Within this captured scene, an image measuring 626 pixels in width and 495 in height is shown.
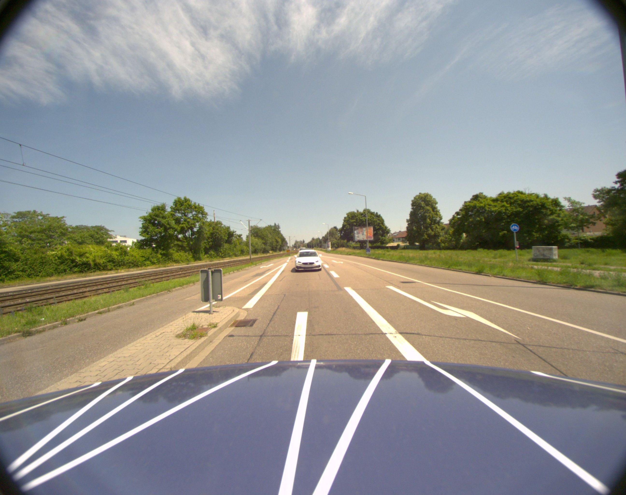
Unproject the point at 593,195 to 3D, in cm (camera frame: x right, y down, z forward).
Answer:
(3482, -682, 2743)

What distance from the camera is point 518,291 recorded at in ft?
25.0

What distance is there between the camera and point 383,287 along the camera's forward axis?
8.84 metres

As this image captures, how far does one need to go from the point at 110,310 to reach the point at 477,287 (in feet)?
41.6

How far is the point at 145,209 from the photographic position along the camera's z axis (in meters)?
29.7

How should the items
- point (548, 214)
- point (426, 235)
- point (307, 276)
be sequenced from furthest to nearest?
1. point (426, 235)
2. point (548, 214)
3. point (307, 276)

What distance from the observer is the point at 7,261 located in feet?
52.8

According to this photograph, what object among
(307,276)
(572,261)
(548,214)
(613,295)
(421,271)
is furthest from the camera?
(548,214)

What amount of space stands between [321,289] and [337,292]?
0.85m

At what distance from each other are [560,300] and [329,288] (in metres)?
6.94

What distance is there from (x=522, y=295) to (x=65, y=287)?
2317cm

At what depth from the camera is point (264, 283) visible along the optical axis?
11.2 m

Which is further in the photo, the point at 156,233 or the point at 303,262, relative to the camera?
the point at 156,233

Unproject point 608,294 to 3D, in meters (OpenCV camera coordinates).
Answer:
(8.80, 1.33, 6.58)

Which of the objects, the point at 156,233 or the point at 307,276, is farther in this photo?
the point at 156,233

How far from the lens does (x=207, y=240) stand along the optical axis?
152 ft

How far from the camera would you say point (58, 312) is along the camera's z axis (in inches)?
261

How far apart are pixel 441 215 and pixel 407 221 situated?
7.97 meters

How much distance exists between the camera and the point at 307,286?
9507mm

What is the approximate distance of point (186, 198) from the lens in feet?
125

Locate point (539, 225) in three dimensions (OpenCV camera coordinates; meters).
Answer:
(33.96, -3.65, 33.17)

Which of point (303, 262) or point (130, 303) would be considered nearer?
point (130, 303)

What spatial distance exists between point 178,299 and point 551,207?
4796cm
